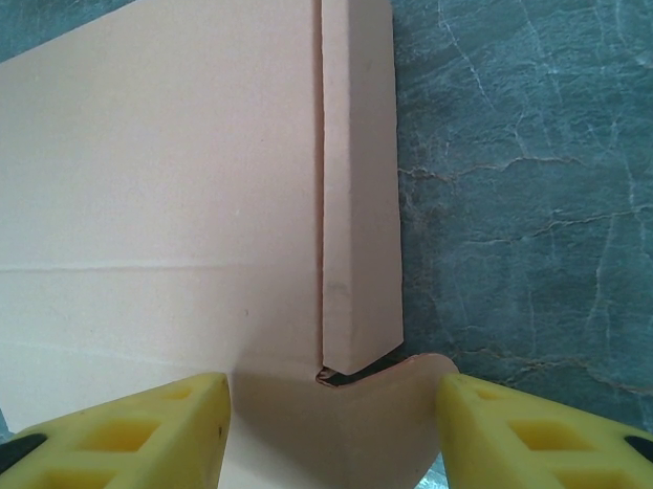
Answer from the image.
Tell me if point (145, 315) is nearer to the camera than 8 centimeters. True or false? false
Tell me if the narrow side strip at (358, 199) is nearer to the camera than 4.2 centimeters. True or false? false
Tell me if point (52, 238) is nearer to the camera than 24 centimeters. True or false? true
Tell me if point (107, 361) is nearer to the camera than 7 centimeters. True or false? false
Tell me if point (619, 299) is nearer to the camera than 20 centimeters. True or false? true
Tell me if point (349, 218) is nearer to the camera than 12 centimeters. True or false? true
